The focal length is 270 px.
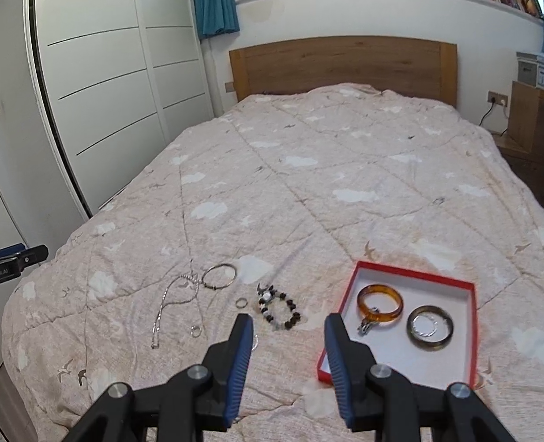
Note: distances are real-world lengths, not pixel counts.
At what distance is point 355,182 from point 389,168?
0.497 feet

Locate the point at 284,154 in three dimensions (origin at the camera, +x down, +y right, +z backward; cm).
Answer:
(-23.3, 4.1, -93.2)

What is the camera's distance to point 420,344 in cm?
30.9

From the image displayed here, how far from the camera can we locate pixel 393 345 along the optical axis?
0.32 metres

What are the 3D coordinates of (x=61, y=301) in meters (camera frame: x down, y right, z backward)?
(0.177, -0.521, -0.494)

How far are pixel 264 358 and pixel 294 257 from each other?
203 millimetres

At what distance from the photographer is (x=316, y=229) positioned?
55.5cm

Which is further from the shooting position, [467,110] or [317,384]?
[467,110]

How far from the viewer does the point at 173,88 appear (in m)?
1.59

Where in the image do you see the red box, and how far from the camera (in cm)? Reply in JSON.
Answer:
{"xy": [467, 357], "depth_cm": 26.6}

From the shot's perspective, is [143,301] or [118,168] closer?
[143,301]

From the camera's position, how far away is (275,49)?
1611mm

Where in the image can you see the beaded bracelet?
(278, 310)

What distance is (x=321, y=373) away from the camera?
0.28m

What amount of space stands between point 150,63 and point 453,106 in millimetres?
1915

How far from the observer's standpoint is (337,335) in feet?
0.31

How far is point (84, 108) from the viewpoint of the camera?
99.7cm

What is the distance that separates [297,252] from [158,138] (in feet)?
4.59

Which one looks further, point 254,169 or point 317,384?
point 254,169
